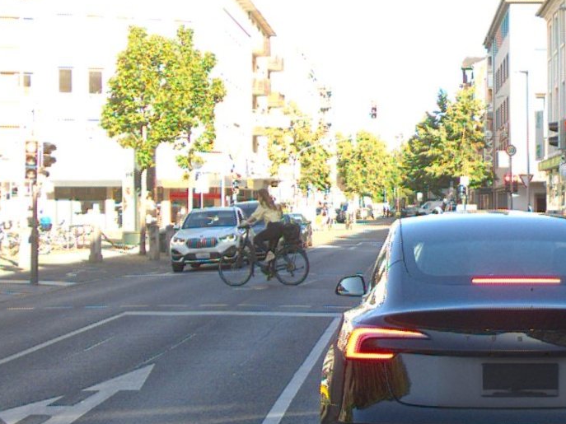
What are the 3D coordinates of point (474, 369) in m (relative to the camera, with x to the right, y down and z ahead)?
(0.82, 0.64, 5.67)

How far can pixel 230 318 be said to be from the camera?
18284 millimetres

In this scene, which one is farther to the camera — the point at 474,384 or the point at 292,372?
the point at 292,372

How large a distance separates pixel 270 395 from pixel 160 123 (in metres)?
34.6

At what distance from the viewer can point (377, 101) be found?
64.6m

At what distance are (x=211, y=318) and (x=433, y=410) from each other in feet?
42.2

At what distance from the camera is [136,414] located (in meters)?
10.1

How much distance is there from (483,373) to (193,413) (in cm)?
474

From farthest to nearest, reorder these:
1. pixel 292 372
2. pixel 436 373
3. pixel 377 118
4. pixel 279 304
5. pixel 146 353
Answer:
pixel 377 118 > pixel 279 304 > pixel 146 353 > pixel 292 372 > pixel 436 373

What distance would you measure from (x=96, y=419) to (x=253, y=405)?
119 centimetres

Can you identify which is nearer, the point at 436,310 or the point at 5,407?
the point at 436,310

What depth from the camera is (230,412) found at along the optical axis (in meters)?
10.0

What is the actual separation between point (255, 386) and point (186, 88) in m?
34.0

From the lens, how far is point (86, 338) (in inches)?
640

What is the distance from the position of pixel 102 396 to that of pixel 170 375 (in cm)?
133

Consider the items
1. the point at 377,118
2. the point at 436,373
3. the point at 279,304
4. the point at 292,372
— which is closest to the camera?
the point at 436,373

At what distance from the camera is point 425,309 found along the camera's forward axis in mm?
5767

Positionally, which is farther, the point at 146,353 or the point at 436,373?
the point at 146,353

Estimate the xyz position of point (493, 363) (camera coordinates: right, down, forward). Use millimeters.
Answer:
(903, 623, 5679)

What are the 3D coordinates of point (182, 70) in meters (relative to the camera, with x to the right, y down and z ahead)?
(-3.34, -4.55, 45.56)

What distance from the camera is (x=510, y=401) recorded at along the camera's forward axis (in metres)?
5.55

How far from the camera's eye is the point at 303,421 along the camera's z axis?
31.1 ft

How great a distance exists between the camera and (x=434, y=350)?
222 inches
